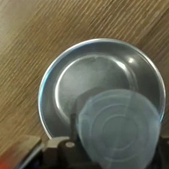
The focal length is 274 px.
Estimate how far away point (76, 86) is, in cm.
29.5
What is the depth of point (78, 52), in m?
0.269
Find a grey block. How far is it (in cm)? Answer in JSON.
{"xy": [120, 126], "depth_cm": 13.4}
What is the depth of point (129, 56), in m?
0.265
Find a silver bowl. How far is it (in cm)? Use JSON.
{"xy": [89, 74], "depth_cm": 29.3}
